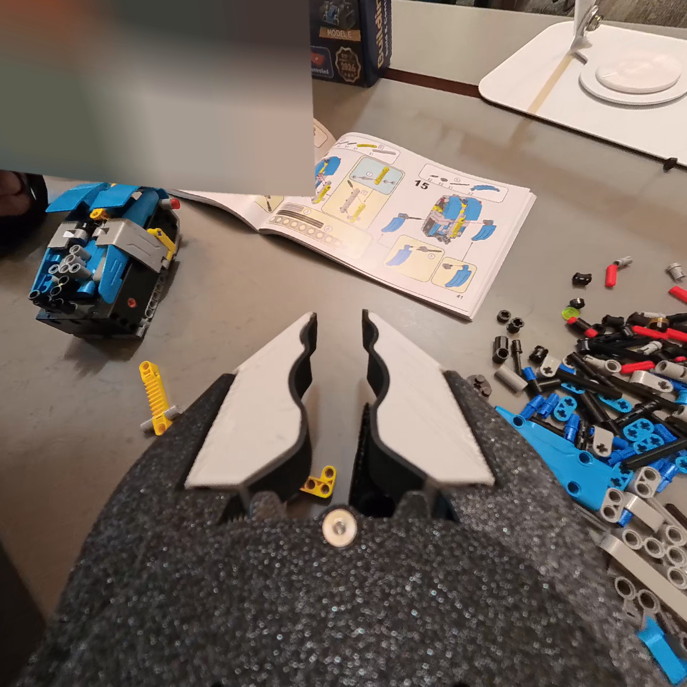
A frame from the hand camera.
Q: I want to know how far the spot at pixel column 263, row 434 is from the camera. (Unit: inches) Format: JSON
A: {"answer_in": 2.9}
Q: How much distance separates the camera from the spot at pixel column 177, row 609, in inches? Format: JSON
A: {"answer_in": 1.7}
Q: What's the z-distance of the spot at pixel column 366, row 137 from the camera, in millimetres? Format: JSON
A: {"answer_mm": 258}
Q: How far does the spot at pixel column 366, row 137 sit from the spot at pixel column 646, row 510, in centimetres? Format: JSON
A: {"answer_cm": 31.2}
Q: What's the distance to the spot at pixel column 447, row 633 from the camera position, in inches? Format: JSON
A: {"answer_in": 1.6}
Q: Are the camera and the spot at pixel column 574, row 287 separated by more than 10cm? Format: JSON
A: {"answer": true}
